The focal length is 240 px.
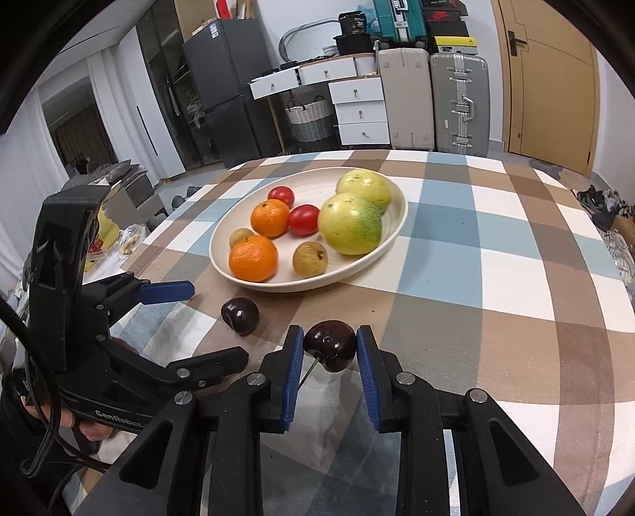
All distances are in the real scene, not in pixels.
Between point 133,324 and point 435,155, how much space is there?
48.6 centimetres

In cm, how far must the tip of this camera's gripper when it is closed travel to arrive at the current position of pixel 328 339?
1.6

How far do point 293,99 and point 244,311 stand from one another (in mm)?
2199

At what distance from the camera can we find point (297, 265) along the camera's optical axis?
179 millimetres

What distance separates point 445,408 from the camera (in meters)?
0.067

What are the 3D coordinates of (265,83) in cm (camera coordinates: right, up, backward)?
(-47.4, 139.7, -133.4)

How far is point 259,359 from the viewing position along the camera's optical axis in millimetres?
155

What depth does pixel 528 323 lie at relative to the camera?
12.6 cm

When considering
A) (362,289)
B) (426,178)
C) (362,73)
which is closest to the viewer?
(362,289)

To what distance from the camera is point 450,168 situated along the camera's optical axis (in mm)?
297

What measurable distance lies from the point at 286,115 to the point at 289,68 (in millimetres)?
540

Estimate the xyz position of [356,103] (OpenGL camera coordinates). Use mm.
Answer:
(175, 1124, -1311)

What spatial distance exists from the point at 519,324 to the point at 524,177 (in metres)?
0.275

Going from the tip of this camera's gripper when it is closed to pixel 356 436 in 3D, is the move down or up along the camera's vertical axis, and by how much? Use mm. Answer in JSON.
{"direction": "down", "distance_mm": 50}

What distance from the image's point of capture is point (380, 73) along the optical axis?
1.083 m

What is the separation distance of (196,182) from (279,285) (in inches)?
105.35

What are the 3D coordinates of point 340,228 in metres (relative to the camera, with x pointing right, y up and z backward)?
(0.008, 0.033, -0.174)

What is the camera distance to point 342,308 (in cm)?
17.2

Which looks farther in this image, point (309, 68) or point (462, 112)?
point (309, 68)

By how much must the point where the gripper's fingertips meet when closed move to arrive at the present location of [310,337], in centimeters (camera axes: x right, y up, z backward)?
(-1.1, 0.5, 1.1)

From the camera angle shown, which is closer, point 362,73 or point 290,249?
point 290,249

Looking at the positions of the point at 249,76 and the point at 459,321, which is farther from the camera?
the point at 249,76

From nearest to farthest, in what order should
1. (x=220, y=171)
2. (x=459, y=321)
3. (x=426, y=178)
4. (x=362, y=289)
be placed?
(x=459, y=321)
(x=362, y=289)
(x=426, y=178)
(x=220, y=171)

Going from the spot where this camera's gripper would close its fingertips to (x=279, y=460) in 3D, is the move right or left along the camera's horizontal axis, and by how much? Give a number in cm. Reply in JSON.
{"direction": "left", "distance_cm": 2.9}

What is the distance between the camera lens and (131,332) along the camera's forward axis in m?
0.196

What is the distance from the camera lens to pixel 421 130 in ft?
4.214

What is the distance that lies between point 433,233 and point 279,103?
83.40 inches
